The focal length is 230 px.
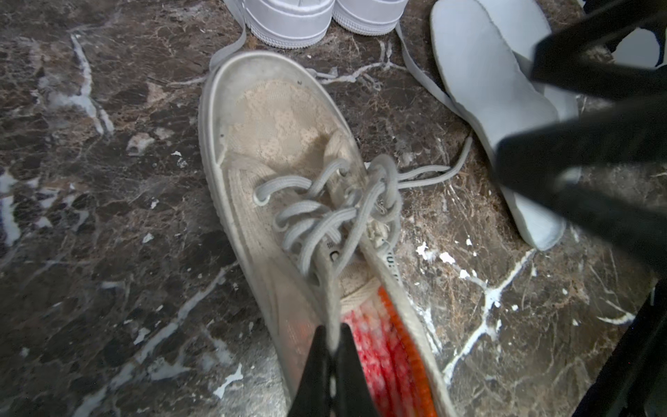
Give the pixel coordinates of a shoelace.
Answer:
(329,295)

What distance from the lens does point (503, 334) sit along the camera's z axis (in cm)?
19.7

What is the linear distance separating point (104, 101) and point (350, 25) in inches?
7.77

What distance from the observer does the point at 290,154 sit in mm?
137

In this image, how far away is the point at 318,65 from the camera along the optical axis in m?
0.206

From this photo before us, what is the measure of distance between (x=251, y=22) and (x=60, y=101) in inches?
5.35

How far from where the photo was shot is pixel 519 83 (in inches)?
9.23

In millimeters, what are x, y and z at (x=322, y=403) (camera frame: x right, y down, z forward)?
(-1, 48, 60)

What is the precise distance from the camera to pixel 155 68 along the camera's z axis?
0.547 feet

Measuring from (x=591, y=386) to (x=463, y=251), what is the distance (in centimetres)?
16.4

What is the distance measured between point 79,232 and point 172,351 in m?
0.084

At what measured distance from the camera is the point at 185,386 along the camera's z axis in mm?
133

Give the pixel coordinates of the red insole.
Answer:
[375,354]

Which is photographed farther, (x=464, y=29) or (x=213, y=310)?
(x=464, y=29)

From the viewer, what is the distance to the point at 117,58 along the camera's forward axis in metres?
0.161

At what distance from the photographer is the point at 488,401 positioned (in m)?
0.180

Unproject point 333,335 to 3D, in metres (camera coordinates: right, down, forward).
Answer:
(0.002, 0.042, 0.079)

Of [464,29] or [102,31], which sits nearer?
[102,31]

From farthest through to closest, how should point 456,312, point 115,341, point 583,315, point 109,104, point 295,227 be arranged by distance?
point 583,315, point 456,312, point 109,104, point 115,341, point 295,227
